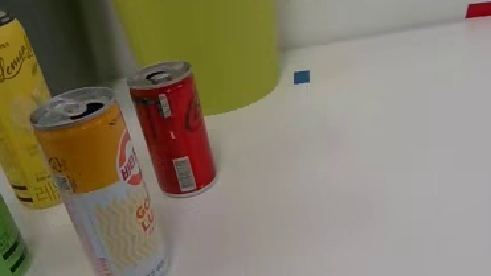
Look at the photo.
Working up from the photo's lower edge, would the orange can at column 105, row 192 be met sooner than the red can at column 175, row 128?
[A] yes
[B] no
A
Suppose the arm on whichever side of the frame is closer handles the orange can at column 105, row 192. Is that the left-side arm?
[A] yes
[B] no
A
